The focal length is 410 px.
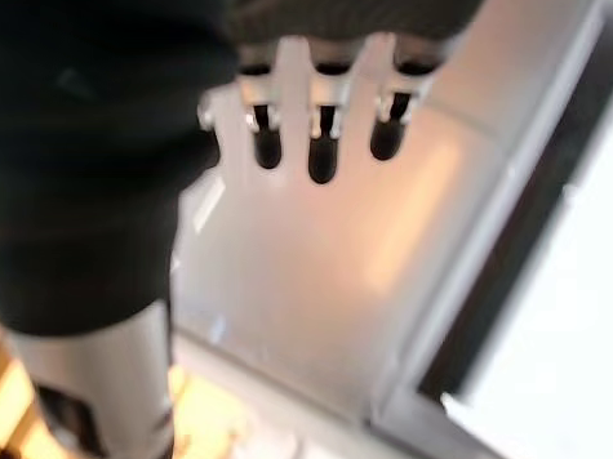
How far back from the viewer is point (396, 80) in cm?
15.2

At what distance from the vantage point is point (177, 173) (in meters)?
0.061

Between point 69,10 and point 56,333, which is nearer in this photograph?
point 69,10

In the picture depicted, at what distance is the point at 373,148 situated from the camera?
7.39 inches

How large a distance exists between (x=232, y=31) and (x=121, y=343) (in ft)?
0.192

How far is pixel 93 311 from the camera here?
64 mm

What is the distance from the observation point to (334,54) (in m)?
0.145

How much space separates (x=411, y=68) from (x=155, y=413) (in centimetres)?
12.8

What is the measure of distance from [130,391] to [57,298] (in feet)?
0.090

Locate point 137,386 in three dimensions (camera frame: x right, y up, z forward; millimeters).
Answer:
(-34, -32, 77)

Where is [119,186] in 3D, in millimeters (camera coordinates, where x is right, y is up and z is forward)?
(-26, 6, 55)

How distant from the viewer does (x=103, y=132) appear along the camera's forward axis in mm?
51

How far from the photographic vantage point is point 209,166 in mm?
68

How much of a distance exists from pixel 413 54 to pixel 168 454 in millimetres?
130

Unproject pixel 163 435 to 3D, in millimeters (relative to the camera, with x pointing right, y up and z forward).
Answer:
(-34, -49, 90)

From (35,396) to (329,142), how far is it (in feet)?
0.487

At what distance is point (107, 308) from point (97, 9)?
43mm

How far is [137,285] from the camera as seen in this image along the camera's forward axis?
0.066 metres

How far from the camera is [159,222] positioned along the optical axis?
6.3 centimetres

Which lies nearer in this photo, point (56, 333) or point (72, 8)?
point (72, 8)
